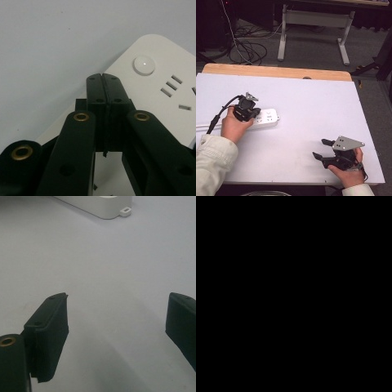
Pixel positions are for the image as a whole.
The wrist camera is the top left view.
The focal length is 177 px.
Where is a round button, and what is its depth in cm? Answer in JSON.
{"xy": [144, 64], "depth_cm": 11.7}
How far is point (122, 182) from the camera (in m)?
0.093
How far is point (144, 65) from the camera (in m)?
0.117
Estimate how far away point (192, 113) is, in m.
0.108
